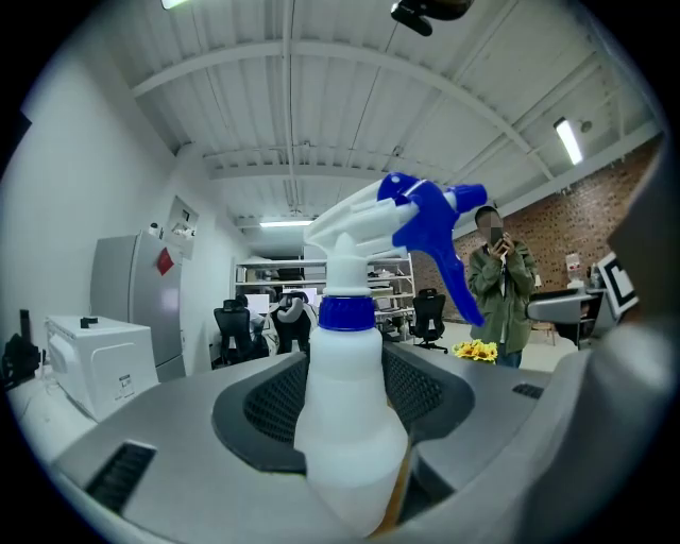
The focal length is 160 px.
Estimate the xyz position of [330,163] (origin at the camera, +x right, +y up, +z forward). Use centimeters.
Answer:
(-16.7, 148.0, 197.2)

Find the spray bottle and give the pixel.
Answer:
(346, 410)

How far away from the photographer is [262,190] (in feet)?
7.64

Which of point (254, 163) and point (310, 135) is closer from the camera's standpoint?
point (310, 135)

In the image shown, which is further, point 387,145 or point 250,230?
point 250,230

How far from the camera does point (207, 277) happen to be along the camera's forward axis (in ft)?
5.94

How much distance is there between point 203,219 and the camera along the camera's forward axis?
5.397 feet

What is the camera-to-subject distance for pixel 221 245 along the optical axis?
2.37 metres

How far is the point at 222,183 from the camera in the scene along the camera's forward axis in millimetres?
1944

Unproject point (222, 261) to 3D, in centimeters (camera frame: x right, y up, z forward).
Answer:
(-209.2, 14.2, 240.4)

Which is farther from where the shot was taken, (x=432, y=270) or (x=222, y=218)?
(x=432, y=270)

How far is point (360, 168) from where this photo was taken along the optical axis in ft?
6.90

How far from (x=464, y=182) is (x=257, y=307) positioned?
4.24 m

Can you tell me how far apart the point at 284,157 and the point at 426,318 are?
10.026ft

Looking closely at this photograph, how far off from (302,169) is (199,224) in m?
1.51

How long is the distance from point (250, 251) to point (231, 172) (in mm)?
2391

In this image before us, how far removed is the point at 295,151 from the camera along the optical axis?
1705 mm

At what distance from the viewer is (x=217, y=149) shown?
137.8 centimetres
